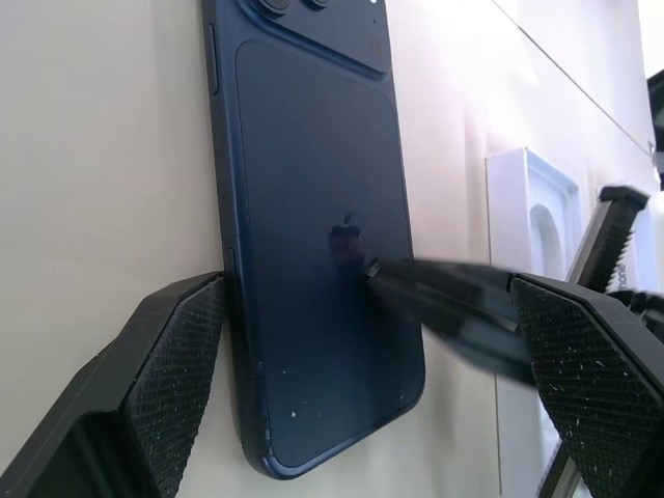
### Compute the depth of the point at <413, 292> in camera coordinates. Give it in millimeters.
119 millimeters

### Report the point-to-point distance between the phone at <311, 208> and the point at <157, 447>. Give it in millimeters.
68 millimeters

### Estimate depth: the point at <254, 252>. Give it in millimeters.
97 millimeters

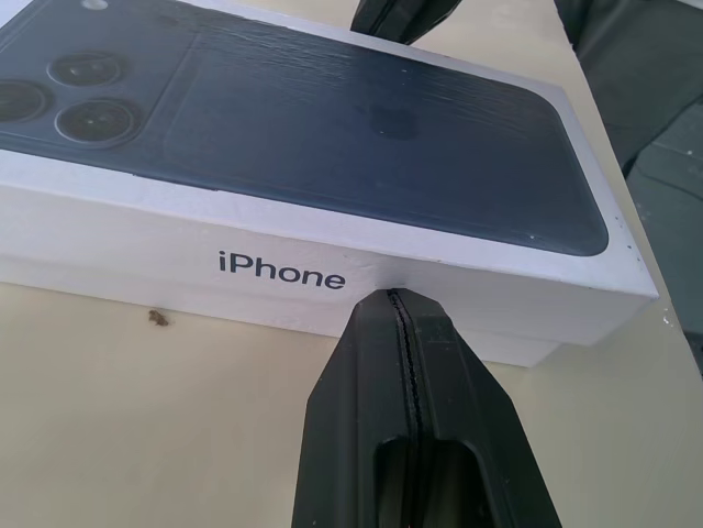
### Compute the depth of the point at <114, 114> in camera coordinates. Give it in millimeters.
97 millimeters

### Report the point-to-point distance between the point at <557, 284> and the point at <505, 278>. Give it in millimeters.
12 millimeters

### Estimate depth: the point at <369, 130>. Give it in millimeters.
113 millimeters

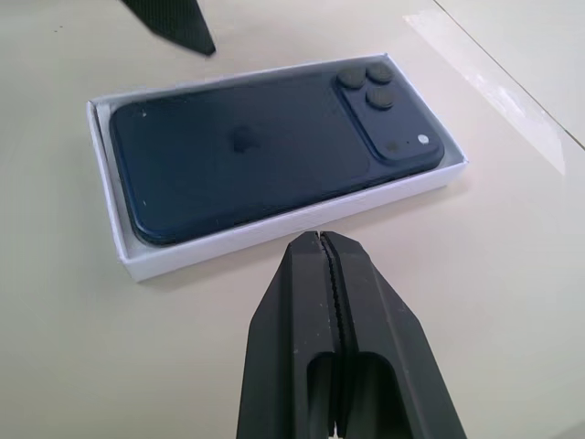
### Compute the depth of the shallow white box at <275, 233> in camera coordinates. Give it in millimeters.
170 millimeters

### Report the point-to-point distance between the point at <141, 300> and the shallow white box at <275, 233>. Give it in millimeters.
66 millimeters

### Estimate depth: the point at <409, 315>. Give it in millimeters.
68 millimeters

